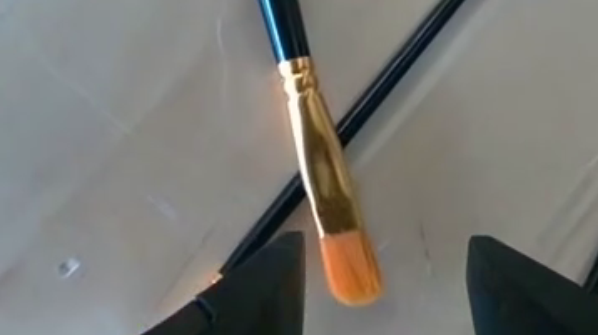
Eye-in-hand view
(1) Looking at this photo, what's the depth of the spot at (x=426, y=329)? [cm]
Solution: 12.8 centimeters
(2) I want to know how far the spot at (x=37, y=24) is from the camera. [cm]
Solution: 11.1 centimeters
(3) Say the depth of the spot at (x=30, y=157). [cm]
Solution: 11.3 centimeters
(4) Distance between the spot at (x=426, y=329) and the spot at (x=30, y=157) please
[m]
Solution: 0.095 meters
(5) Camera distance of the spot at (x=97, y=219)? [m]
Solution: 0.116 meters
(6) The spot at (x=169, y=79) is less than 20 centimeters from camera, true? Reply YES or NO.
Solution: YES
